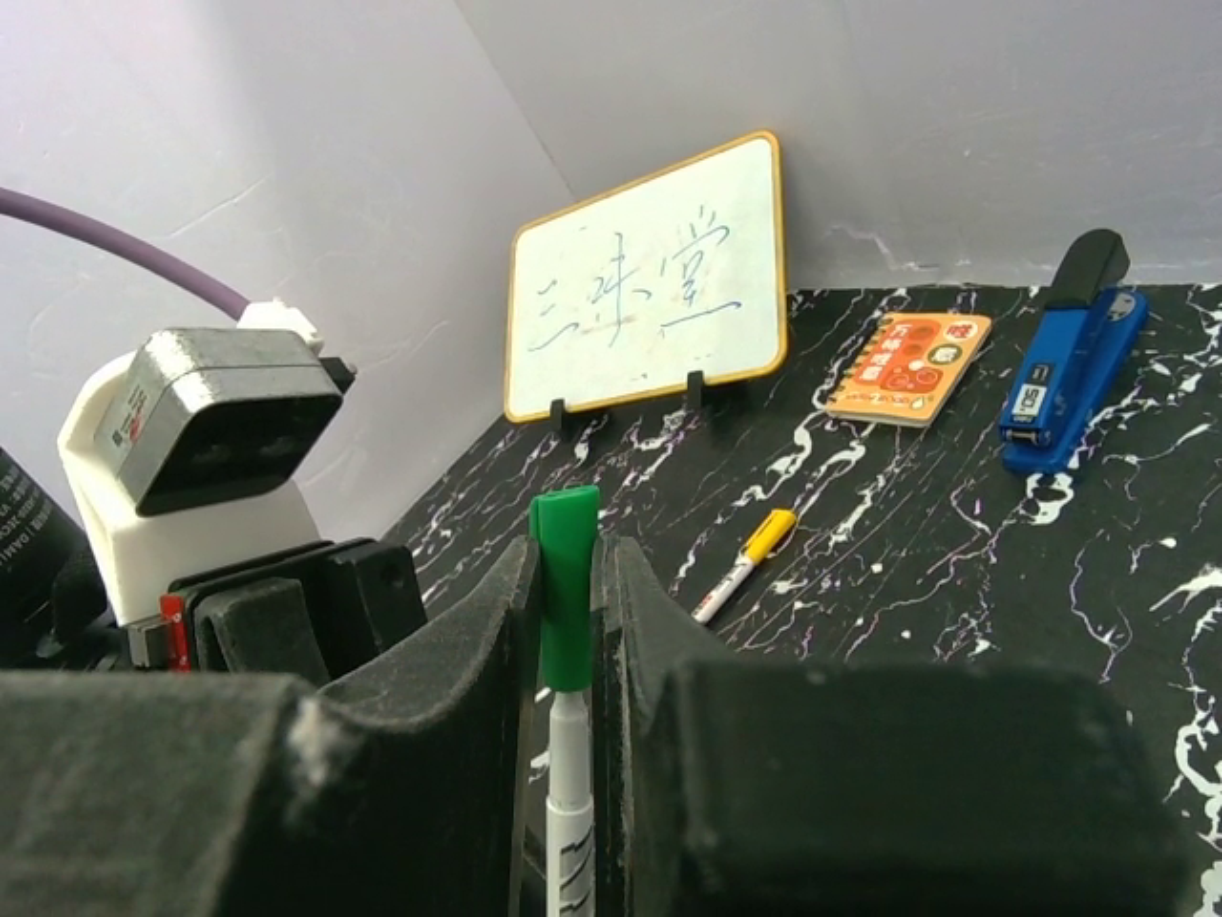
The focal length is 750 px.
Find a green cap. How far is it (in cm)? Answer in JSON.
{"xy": [566, 514], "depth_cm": 14.3}
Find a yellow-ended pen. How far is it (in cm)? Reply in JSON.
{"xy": [783, 520], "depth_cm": 47.6}
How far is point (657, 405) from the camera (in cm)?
67.1
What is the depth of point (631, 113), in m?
0.71
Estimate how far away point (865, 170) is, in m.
0.58
